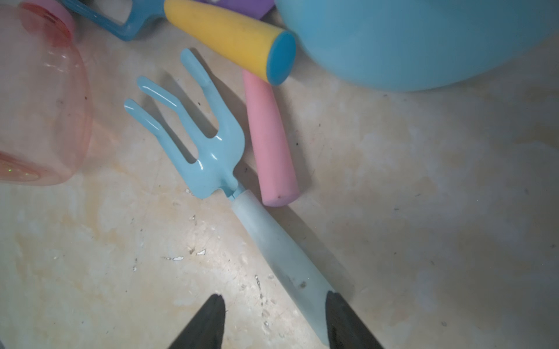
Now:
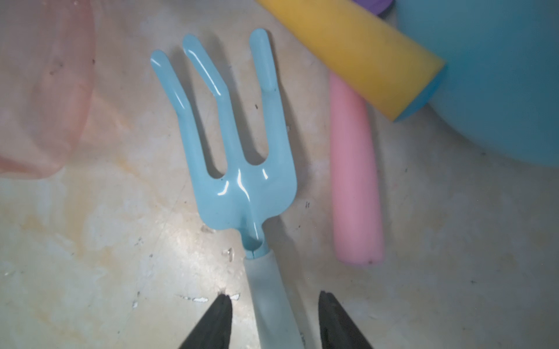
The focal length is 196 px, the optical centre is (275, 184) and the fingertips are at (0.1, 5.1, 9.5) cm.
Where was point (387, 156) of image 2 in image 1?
[302, 118]
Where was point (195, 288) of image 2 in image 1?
[173, 249]
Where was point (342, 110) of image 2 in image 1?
[251, 89]
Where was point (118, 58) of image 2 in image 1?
[107, 94]
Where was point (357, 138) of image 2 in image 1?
[263, 106]
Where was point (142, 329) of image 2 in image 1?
[141, 287]
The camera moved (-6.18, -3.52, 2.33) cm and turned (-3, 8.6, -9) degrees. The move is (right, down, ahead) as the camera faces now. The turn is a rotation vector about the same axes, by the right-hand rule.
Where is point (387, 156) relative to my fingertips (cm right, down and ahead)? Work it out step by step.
In image 1: (302, 118)
Lens distortion: small
With the camera's turn undone = (302, 118) rotated by (3, -8.6, 9) degrees = (284, 110)
Disparity in x = 284 - 387 = -103 px
Pixels from centre = 284 - 275 = 9 px
Depth = (focal length * move right - pixels from centre * move ahead) / disparity = (196 * (-6.18) - 9 * 2.33) / (-103) = (-1211.28 - 20.97) / (-103) = -1232.25 / (-103) = 12.0 cm
Right of the camera = (x - centre x) * depth / focal length = (387 - 275) * 12.0 / 196 = 6.9 cm
Down from the camera = (y - centre y) * depth / focal length = (156 - 184) * 12.0 / 196 = -1.7 cm
From the fingertips = (right, down, depth) - fingertips = (6.9, -1.7, 12.0) - (0.1, 5.1, 9.5) = (6.8, -6.8, 2.5) cm
Would the fingertips close on that exact spot? no
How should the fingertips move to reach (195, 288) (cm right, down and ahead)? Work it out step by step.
In image 1: (173, 249)
Lens distortion: small
With the camera's turn undone = (173, 249) rotated by (3, -8.6, 9) degrees = (125, 223)
Disparity in x = 125 - 195 = -70 px
Pixels from centre = 125 - 275 = -150 px
Depth = (focal length * move right - pixels from centre * move ahead) / disparity = (196 * (-6.18) - (-150) * 2.33) / (-70) = (-1211.28 - (-349.5)) / (-70) = -861.78 / (-70) = 12.3 cm
Right of the camera: about -5.0 cm
Down from the camera: about 6.1 cm
From the fingertips = (right, down, depth) - fingertips = (-5.0, 6.1, 12.3) - (0.1, 5.1, 9.5) = (-5.1, 1.0, 2.8) cm
Would the fingertips close on that exact spot? no
